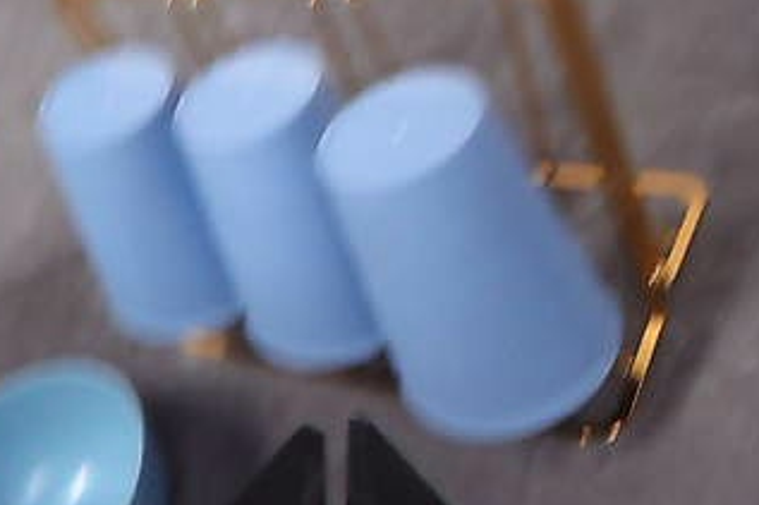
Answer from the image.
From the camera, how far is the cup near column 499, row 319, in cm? Depth: 34.0 cm.
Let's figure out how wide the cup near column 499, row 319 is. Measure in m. Around 0.066 m, I'd say.
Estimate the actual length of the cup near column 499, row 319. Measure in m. That's around 0.126 m.
